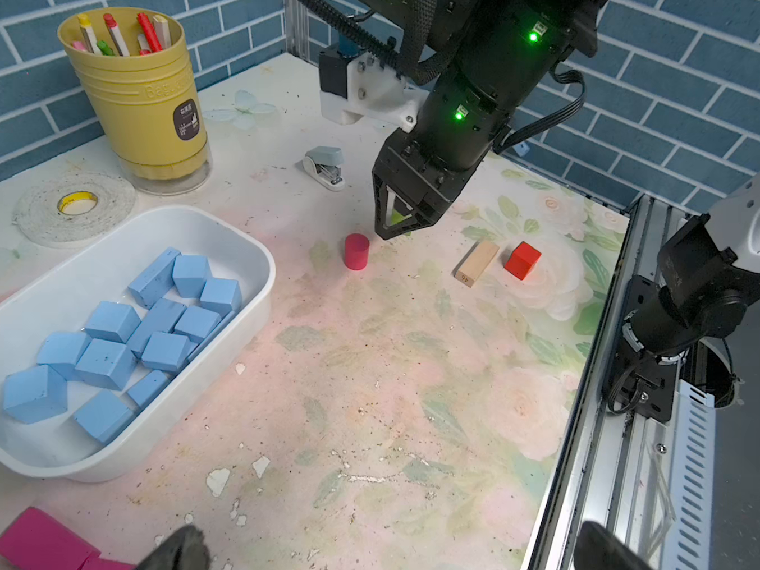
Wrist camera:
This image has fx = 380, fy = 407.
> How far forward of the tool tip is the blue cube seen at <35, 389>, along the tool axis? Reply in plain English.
0.182 m in the pointing direction.
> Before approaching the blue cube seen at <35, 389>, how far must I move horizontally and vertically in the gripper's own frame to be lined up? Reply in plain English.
Go 0.282 m to the left and 0.098 m down.
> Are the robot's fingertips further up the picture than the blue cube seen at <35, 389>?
No.
